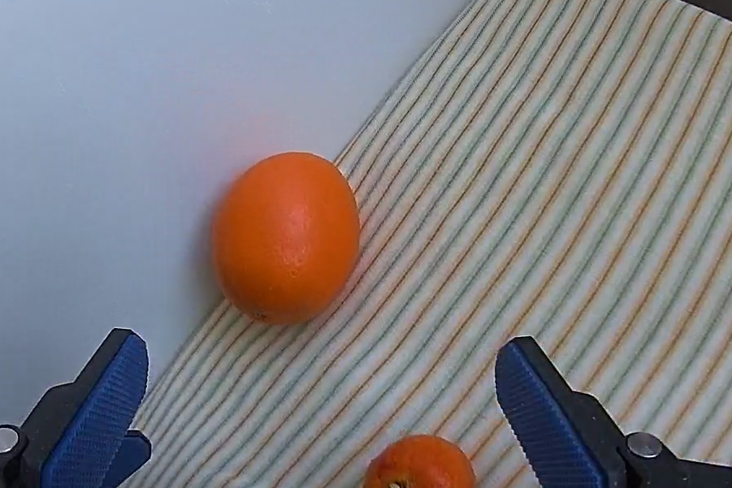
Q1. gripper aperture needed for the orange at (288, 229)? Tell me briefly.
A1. Best guess: 5.9 centimetres.

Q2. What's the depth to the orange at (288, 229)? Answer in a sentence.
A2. It's roughly 18.8 centimetres from the lens.

